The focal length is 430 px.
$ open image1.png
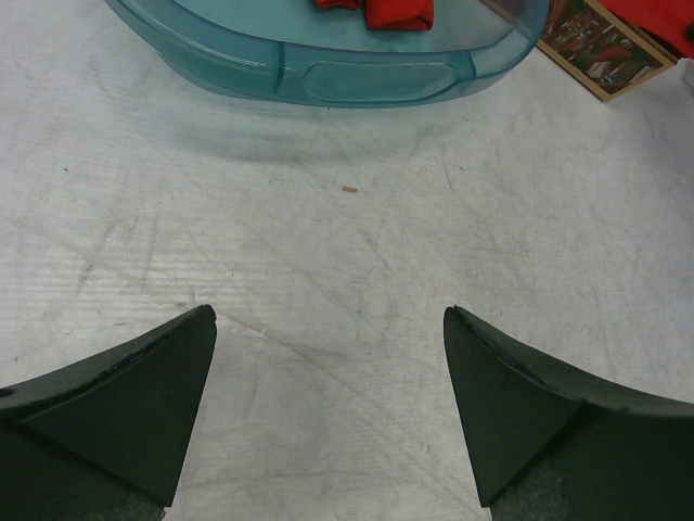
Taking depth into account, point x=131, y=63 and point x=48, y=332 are 15cm apart.
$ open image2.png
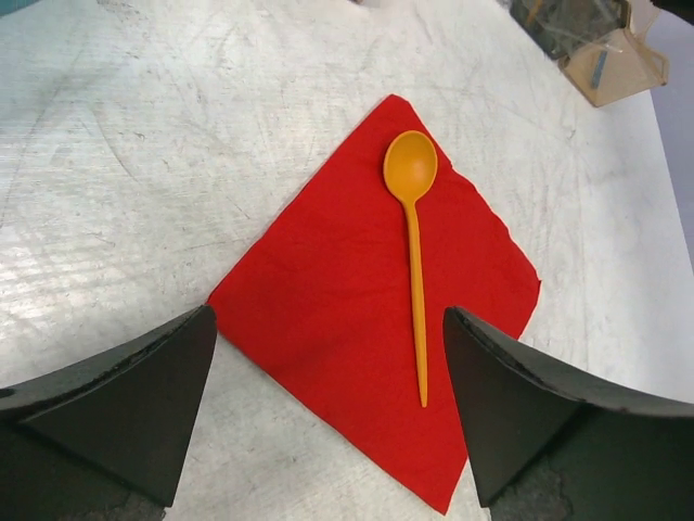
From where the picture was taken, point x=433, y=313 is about 29cm away.
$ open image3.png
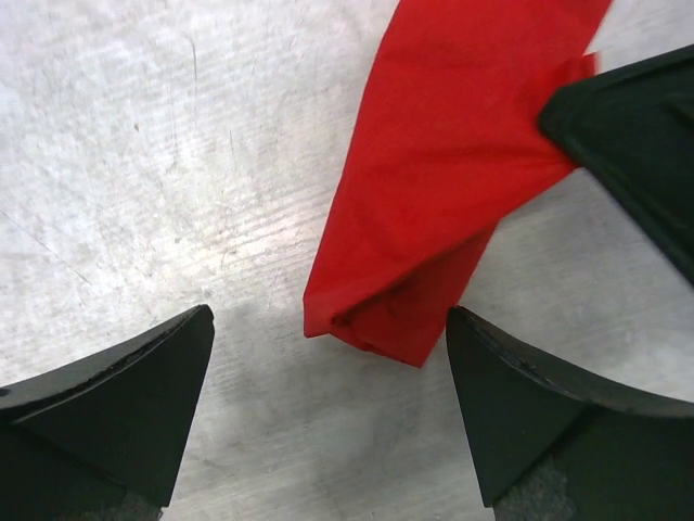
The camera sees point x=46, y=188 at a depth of 17cm.
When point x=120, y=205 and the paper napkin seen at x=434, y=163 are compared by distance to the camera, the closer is the paper napkin seen at x=434, y=163.
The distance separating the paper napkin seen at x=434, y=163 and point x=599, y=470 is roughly 11cm.
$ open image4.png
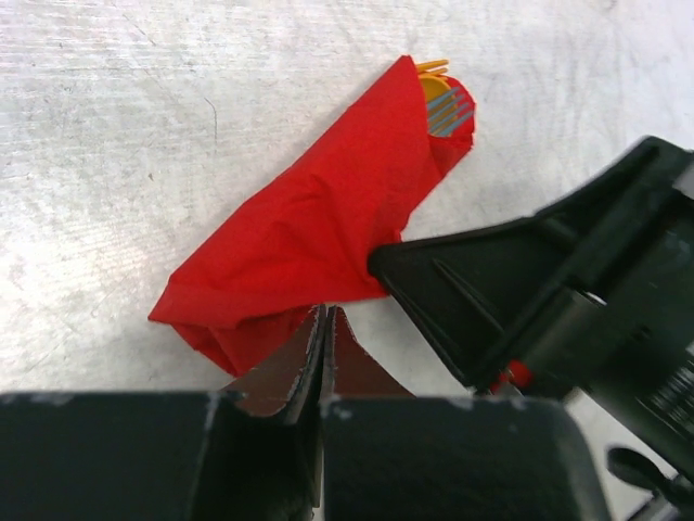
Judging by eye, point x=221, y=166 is 19cm from the camera.
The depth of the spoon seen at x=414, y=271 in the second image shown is 28cm.
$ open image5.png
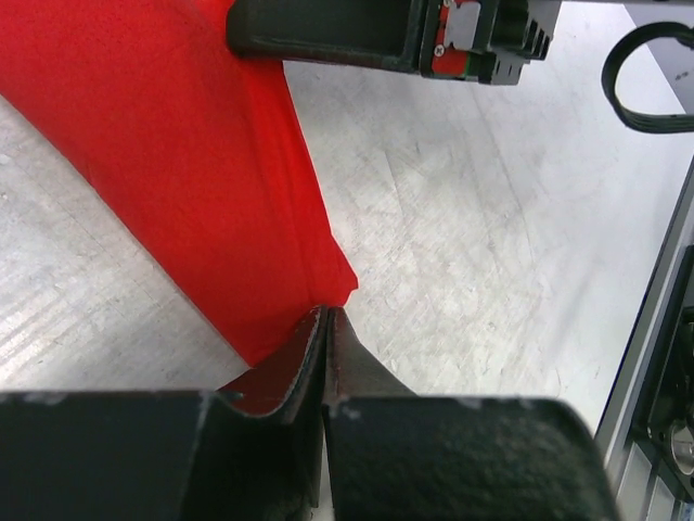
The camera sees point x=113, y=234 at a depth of 13cm.
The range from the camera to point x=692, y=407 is 27cm.
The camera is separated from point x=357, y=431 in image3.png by 17cm.
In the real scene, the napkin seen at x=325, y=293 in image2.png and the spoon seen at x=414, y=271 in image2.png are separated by 6cm, point to point.
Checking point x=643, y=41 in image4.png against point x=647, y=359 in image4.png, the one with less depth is point x=647, y=359 in image4.png.
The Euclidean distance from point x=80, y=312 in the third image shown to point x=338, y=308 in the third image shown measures 11cm.
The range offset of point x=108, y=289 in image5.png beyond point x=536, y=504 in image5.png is 10cm.
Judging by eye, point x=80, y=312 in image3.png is 17cm from the camera.
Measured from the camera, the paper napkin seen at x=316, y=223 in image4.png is 18cm away.
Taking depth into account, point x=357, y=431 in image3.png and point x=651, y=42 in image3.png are 20cm apart.
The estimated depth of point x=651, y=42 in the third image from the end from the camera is 17cm.
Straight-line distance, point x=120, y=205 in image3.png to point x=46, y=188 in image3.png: 3cm.
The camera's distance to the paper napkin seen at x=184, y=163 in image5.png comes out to 14cm.
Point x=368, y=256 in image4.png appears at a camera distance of 20cm.
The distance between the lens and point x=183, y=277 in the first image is 23cm.
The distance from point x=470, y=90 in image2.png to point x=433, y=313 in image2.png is 19cm.
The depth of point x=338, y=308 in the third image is 16cm.
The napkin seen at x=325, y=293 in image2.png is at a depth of 25cm.
